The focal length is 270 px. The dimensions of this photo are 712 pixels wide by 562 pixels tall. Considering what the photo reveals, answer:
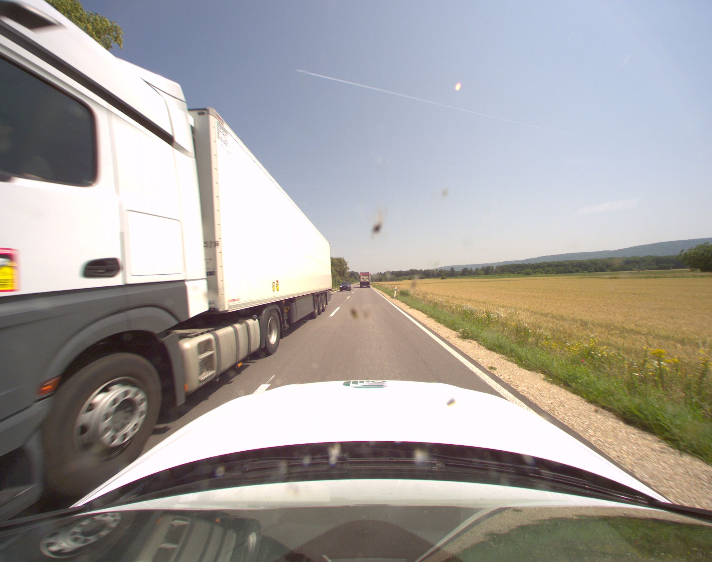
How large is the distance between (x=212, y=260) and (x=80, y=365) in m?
1.80

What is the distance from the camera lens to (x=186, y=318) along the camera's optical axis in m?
3.04

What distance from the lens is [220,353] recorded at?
12.7 feet

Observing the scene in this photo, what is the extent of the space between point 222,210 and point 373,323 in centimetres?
669

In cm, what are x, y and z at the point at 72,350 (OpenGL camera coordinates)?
(-221, -53, -204)

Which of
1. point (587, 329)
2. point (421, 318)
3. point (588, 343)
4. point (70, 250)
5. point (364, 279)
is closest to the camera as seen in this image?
point (70, 250)

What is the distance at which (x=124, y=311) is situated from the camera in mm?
2285

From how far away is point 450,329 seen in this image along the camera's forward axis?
8.53 metres

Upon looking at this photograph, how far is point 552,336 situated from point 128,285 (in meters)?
8.54

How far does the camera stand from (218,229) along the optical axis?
12.7 feet

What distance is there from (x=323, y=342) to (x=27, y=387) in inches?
199

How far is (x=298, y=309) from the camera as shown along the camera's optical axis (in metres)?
8.78

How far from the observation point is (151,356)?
2514mm

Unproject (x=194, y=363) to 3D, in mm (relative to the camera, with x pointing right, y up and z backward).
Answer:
(-1928, -967, -3091)

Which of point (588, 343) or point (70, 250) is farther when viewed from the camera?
point (588, 343)

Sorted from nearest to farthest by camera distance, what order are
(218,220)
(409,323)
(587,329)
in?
1. (218,220)
2. (587,329)
3. (409,323)

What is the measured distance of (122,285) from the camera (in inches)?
91.0

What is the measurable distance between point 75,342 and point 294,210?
6683mm

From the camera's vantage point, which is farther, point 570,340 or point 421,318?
point 421,318

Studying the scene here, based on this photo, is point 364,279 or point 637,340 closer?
point 637,340

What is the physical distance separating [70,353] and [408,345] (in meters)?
5.55

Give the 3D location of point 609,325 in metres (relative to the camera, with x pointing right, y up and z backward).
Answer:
(7.75, -1.40, -8.29)

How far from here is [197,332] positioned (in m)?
3.33
